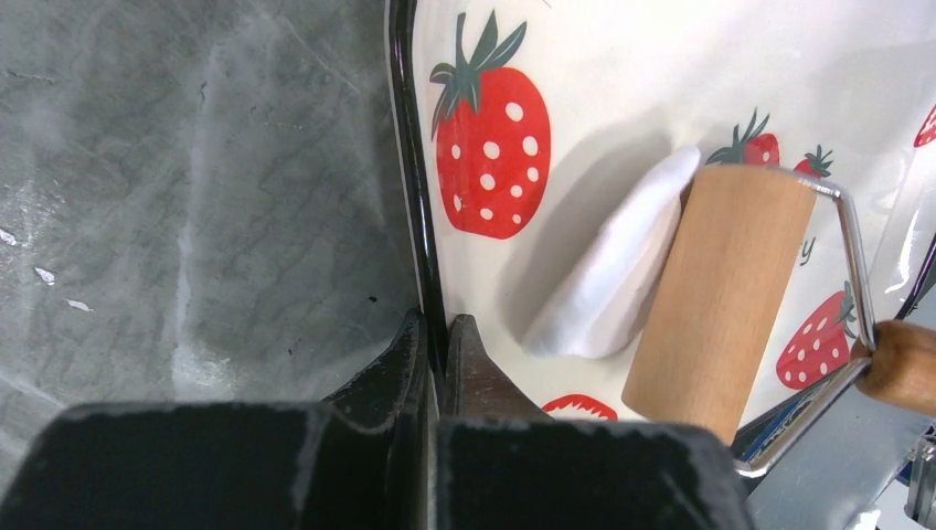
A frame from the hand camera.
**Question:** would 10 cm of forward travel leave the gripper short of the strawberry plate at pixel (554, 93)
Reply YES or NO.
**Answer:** NO

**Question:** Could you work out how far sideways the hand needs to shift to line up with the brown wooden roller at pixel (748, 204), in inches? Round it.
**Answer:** right 4

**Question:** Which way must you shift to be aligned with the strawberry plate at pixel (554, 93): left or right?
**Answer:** right

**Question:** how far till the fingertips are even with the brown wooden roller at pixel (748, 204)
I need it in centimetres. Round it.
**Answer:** 3

